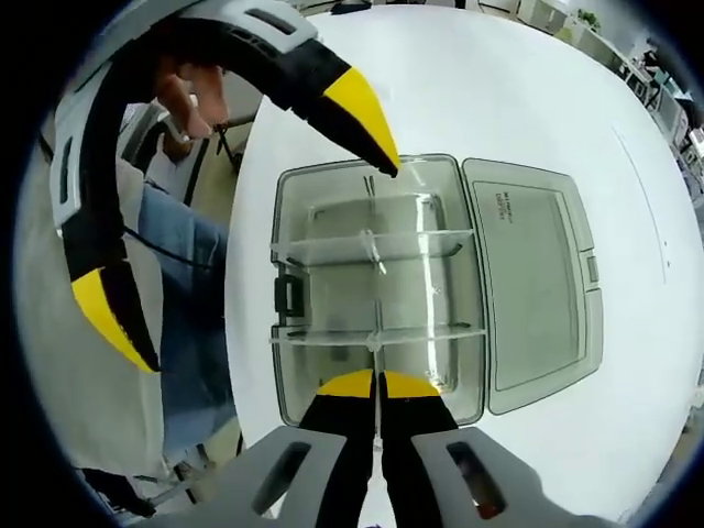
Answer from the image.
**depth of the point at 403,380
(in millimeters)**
95 millimeters.

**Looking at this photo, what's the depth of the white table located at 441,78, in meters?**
Somewhere near 0.203 meters.

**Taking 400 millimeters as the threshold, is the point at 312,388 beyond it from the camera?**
nope

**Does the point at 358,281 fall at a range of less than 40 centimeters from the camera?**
yep

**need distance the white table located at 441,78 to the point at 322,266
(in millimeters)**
They're about 262 millimeters apart.

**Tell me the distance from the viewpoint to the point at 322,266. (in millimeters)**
Around 172 millimeters.

